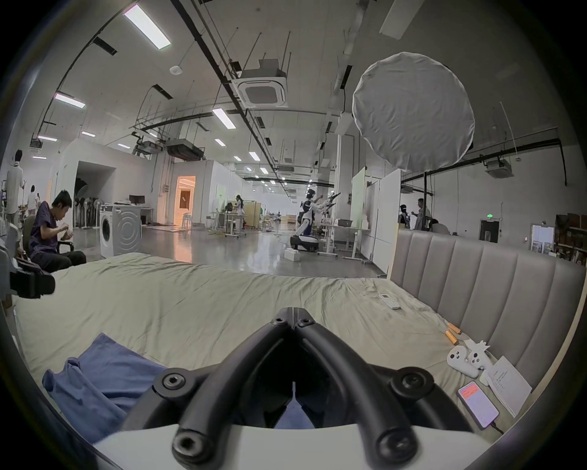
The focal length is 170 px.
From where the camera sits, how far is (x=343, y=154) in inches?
226.04

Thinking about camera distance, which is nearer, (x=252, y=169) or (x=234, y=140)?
(x=234, y=140)

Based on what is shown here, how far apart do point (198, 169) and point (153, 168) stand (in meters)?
2.164

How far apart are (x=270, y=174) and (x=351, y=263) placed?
232.43 inches

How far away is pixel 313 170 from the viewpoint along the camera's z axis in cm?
757.6

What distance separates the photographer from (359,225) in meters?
3.744

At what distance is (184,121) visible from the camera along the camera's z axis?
5.317m

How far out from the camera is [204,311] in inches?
20.94

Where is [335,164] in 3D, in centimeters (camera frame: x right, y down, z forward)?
(176.0, -301.3, 687.3)

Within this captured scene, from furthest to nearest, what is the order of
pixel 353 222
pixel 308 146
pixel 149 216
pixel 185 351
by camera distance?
pixel 308 146 > pixel 149 216 > pixel 353 222 > pixel 185 351

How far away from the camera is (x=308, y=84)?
158.77 inches

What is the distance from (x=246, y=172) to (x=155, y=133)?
4.752m

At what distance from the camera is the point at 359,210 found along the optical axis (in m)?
3.820

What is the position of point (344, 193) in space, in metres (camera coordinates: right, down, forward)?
(1.759, -1.466, 5.776)

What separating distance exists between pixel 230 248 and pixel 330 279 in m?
3.495

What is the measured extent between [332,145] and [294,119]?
1906mm

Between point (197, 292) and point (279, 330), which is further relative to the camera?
point (197, 292)

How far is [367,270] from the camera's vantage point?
2991mm

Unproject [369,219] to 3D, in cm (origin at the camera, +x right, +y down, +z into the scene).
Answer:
(175.4, -36.5, 376.4)

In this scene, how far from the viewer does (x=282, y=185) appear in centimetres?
732.5

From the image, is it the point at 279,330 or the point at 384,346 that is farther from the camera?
the point at 384,346

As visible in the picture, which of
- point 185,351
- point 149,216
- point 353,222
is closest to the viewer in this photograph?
point 185,351

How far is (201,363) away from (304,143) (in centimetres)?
838.7
